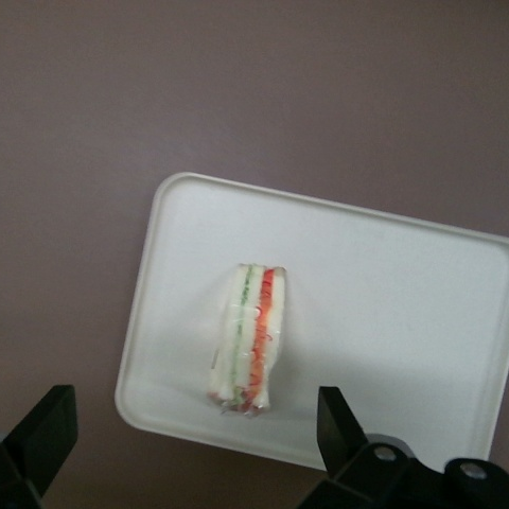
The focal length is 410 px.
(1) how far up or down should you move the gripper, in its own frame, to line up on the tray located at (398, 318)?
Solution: down 47 mm
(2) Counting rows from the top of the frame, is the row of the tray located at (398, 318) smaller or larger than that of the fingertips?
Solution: smaller
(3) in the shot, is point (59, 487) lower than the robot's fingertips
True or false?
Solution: true
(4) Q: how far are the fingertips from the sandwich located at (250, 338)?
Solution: 197 mm
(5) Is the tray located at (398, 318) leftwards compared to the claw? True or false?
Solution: false
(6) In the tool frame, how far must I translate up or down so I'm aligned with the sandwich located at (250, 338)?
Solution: down 48 mm
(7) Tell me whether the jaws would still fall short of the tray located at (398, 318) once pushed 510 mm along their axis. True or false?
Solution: false
